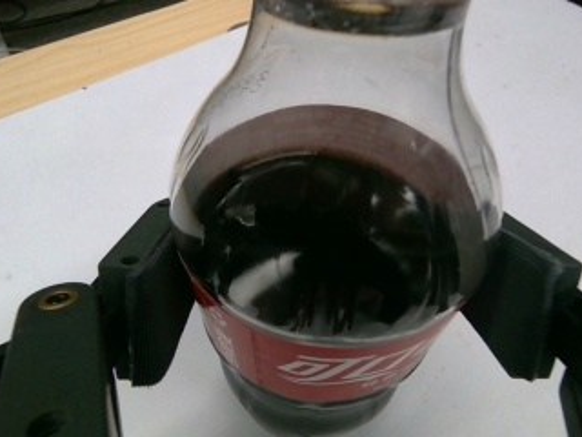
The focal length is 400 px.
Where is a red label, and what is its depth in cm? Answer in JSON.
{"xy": [310, 372], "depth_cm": 7.8}
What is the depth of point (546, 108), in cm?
27.0
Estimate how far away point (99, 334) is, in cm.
6.1
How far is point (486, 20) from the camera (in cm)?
33.2
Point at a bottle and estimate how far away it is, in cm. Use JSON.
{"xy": [337, 212], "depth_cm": 6.7}
